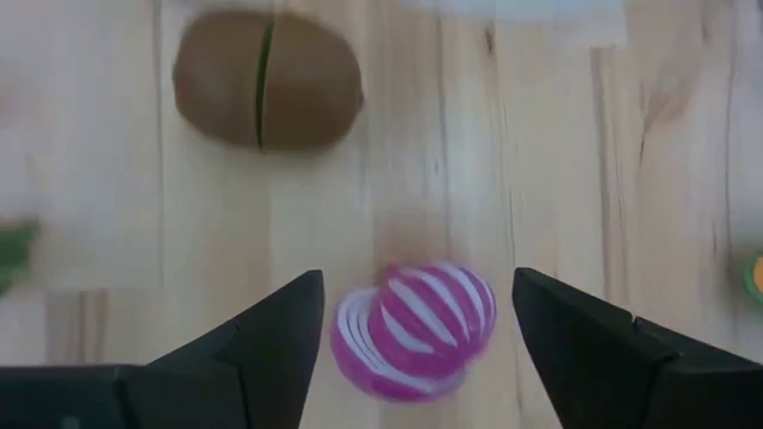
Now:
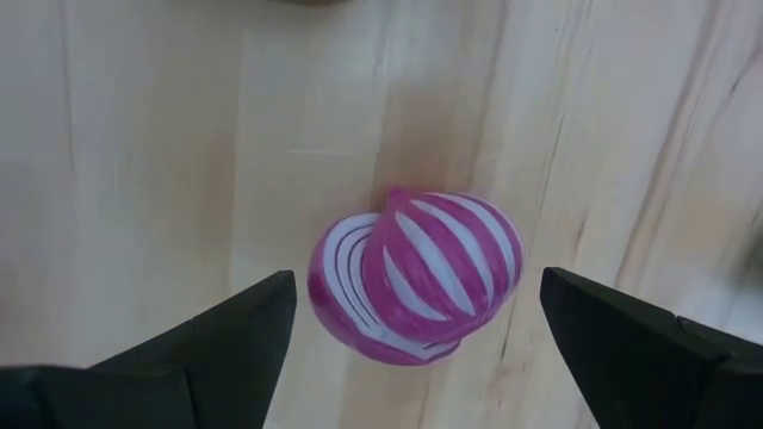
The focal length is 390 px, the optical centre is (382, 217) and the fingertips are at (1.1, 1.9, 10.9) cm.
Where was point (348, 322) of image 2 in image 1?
[362, 365]
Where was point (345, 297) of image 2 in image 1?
[358, 347]
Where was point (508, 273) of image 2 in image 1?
[478, 312]
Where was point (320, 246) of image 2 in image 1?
[335, 313]
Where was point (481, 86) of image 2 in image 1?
[441, 188]
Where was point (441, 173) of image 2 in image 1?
[424, 250]
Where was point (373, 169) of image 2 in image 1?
[372, 253]
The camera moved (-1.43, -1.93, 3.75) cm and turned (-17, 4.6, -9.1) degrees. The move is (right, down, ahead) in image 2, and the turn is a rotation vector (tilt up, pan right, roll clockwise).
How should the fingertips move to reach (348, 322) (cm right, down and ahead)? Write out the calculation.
In image 1: (362, 365)
Lens distortion: small
Corrected for the turn = (362, 365) rotated by (17, -4.6, 9.1) degrees = (319, 237)
Shift in y = 237 - 322 = -85 px
Pixels from centre = 237 - 217 = 20 px
Depth = (focal length × move down - pixels from centre × move ahead) / shift = (390 × (-1.93) - 20 × 3.75) / (-85) = (-752.7 - 75) / (-85) = -827.7 / (-85) = 9.7 cm
Right of the camera = (x - centre x) × depth / focal length = (348 - 382) × 9.7 / 390 = -0.8 cm
Down from the camera = (y - centre y) × depth / focal length = (322 - 217) × 9.7 / 390 = 2.6 cm
Offset = (right, down, depth) - fingertips = (-0.8, 2.6, 9.7) - (1.1, 1.9, 10.9) = (-1.9, 0.7, -1.2) cm
Between the fingers? yes
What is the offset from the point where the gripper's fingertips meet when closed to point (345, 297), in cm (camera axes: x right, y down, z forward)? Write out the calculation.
In image 1: (358, 347)
Lens distortion: small
Corrected for the turn = (358, 347) rotated by (17, -4.6, 9.1) degrees = (318, 220)
Shift in y = 220 - 297 = -77 px
Pixels from centre = 220 - 217 = 3 px
Depth = (focal length × move down - pixels from centre × move ahead) / shift = (390 × (-1.93) - 3 × 3.75) / (-77) = (-752.7 - 11.25) / (-77) = -763.95 / (-77) = 9.9 cm
Right of the camera = (x - centre x) × depth / focal length = (345 - 382) × 9.9 / 390 = -0.9 cm
Down from the camera = (y - centre y) × depth / focal length = (297 - 217) × 9.9 / 390 = 2.0 cm
Offset = (right, down, depth) - fingertips = (-0.9, 2.0, 9.9) - (1.1, 1.9, 10.9) = (-2.0, 0.1, -1.0) cm
Between the fingers? maybe
